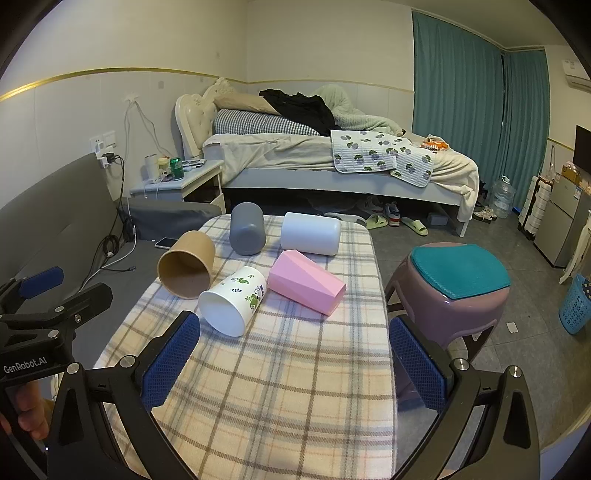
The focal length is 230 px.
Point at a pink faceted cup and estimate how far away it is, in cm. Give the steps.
Pixel: (306, 282)
Edge pixels: (296, 302), (316, 264)
Size in pixels = √((316 − 296)² + (302 − 264)²) = 43 px
Real size ≈ 5.9 cm
Distance = focal length × real size / size in pixels = 230 × 5.9 / 43 = 31.6 cm
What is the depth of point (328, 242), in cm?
39.7
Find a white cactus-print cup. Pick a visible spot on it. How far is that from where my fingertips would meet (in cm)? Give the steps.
Where the fingertips would meet: at (297, 311), depth ≈ 12.9 cm
White cactus-print cup: at (234, 299), depth ≈ 25.3 cm
Forward = object depth − fingertip depth = 25.3 − 12.9 = 12.4 cm
Right of the fingertips ≈ -7.2 cm
Down from the fingertips ≈ 2.3 cm
Total distance = √(forward² + right² + down²) = √(12.4² + (-7.2)² + 2.3²) = 14.5 cm
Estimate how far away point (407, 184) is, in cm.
131.7
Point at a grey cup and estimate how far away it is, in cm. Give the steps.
Pixel: (246, 229)
Edge pixels: (229, 229), (265, 229)
Size in pixels = 265 − 229 = 36 px
Real size ≈ 6.5 cm
Distance = focal length × real size / size in pixels = 230 × 6.5 / 36 = 41.5 cm
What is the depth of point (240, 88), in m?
2.156
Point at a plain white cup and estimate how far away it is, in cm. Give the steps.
Pixel: (310, 233)
Edge pixels: (280, 230), (339, 237)
Size in pixels = √((339 − 280)² + (237 − 230)²) = 59 px
Real size ≈ 10.5 cm
Distance = focal length × real size / size in pixels = 230 × 10.5 / 59 = 40.9 cm
